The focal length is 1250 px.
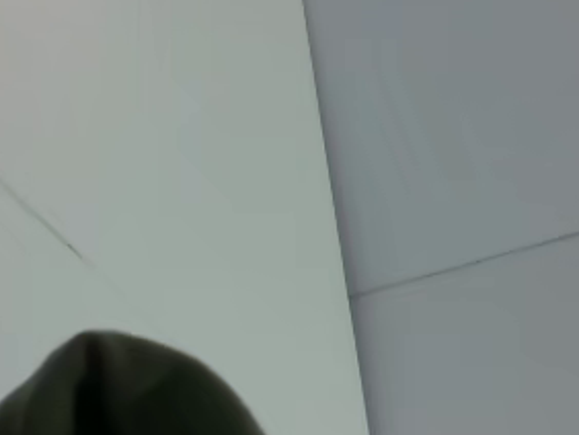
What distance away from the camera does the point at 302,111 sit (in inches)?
38.43

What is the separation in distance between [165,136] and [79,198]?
0.459 ft

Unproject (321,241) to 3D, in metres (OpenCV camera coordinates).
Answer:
(0.023, 0.017, 0.919)

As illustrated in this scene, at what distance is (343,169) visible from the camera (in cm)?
101.3

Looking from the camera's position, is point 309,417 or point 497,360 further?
point 497,360

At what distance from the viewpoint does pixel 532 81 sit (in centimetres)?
98.4

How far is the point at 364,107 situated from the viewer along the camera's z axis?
103.1cm

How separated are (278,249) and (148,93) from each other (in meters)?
0.198

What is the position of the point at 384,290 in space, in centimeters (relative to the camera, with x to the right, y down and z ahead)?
(7.3, 5.6, 95.4)

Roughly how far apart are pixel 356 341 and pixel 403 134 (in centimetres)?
17.6

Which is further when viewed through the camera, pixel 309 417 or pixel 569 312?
pixel 569 312

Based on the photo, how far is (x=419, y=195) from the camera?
0.979m

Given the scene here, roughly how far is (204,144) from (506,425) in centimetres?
32.5

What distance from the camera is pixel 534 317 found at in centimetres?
90.3

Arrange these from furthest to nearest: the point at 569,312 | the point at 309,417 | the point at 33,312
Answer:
the point at 569,312 → the point at 309,417 → the point at 33,312

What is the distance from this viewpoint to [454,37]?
1025 millimetres

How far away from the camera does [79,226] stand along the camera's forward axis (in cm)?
48.8

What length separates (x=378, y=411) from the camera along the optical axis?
0.912 meters

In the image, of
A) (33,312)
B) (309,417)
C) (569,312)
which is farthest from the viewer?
(569,312)

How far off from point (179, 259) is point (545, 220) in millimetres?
411

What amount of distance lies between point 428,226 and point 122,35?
0.411 metres

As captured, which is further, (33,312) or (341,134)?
(341,134)

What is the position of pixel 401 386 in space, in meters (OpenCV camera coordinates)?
(0.082, 0.124, 0.914)
